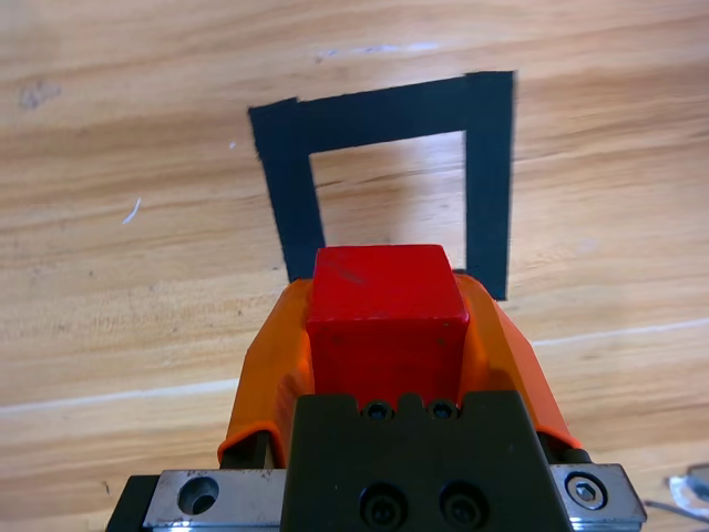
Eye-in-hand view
Operator: What's the camera's distance to the spot at pixel column 536, row 59?
a: 7.4 cm
b: 35.4 cm
c: 16.1 cm
Robot: c
Operator: What's the depth of the spot at pixel column 404, row 371 in this frame?
a: 6.1 cm
b: 11.5 cm
Robot: b
Operator: How far from the camera would you say the spot at pixel column 270, row 21 is?
a: 15.3 cm
b: 8.9 cm
Robot: a
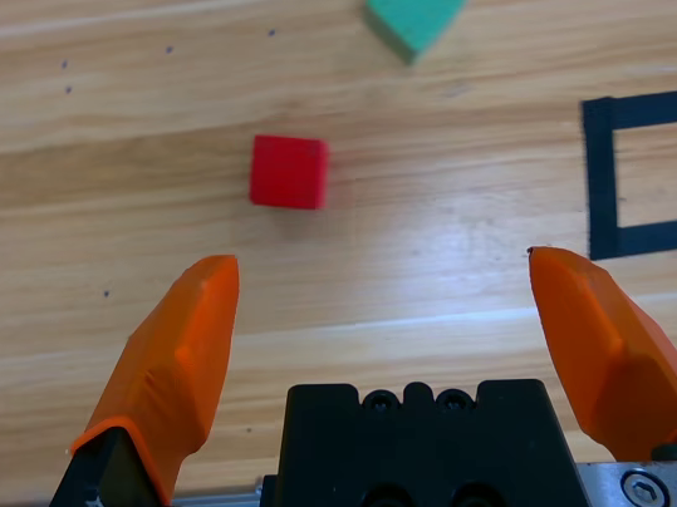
Operator: What's the camera's distance to the spot at pixel column 250, row 113?
a: 31.6 cm
b: 3.3 cm
c: 14.9 cm
d: 7.1 cm
Robot: a
Operator: What's the depth of the spot at pixel column 74, row 96 in this frame?
a: 49.4 cm
b: 32.1 cm
Robot: b
Operator: How far from the camera would you say the spot at pixel column 577, row 90 is?
a: 16.0 cm
b: 8.5 cm
c: 56.8 cm
d: 30.2 cm
Robot: d
